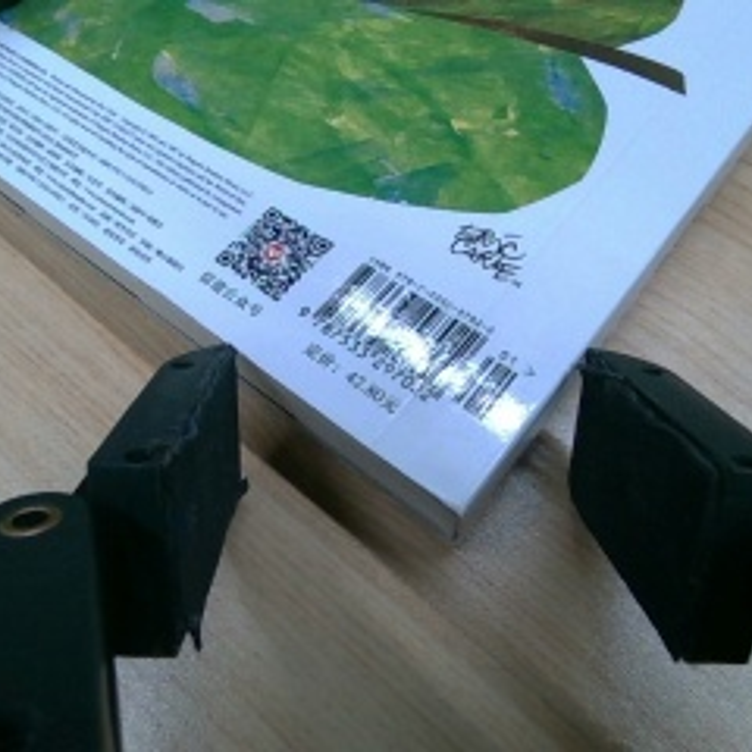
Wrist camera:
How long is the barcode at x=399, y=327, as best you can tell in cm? Looks like 2.7 centimetres.
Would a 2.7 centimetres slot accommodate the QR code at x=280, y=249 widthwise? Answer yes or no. Yes
